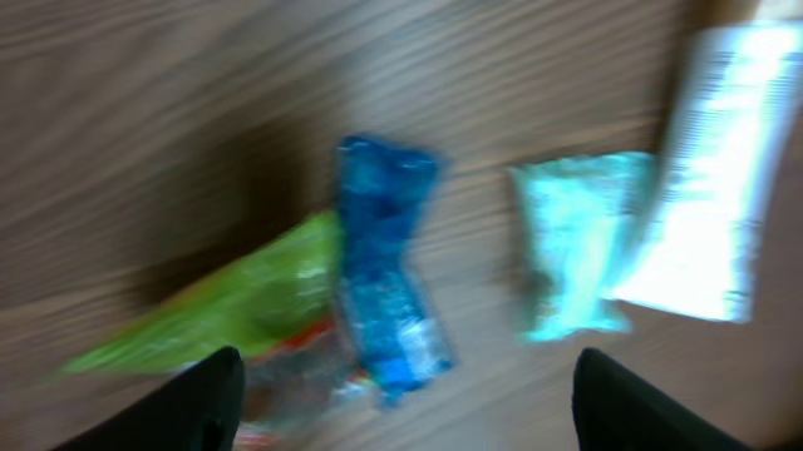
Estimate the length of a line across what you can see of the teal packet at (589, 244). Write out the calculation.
Real size ~ 11.7 cm
Edge pixels: (582, 156), (597, 330)
Size in the image = sqrt((597 - 582)**2 + (330 - 156)**2) = 175 px
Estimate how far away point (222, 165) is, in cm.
23.8
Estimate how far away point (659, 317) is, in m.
0.327
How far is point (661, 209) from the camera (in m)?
0.262
